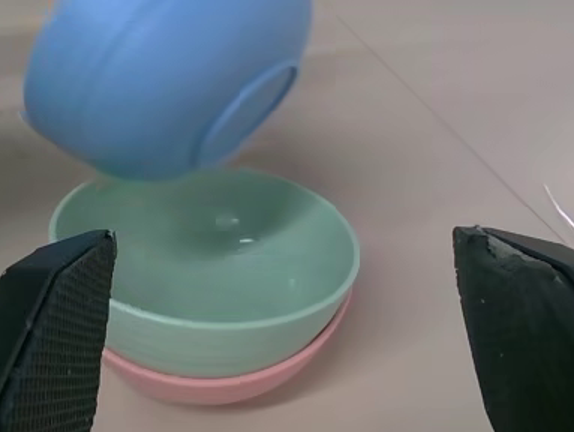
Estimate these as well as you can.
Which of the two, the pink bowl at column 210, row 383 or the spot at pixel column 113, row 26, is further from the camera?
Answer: pink bowl at column 210, row 383
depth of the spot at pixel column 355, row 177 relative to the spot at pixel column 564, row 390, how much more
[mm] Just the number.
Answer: 339
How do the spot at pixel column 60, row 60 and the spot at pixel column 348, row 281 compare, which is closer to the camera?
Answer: spot at pixel column 60, row 60
